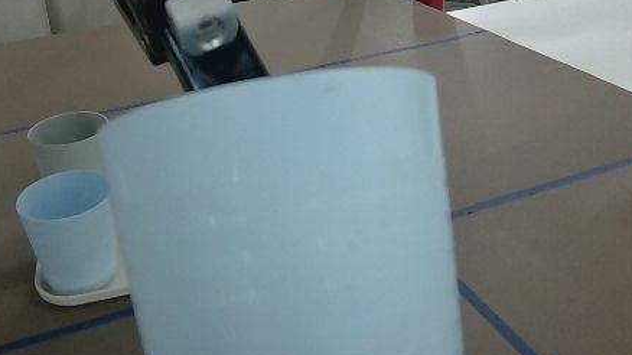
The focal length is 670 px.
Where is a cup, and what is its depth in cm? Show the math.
Pixel: (87, 269)
Endpoints: (54, 173), (92, 288)
Apparent span = sqrt((92 - 54)^2 + (288 - 173)^2) = 121 px
Physical span: about 10.1 cm
Distance from the camera = focal length * physical span / apparent span = 670 * 10.1 / 121 = 55.9 cm
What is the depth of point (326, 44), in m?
1.075
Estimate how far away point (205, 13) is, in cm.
23.1
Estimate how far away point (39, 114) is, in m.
0.904
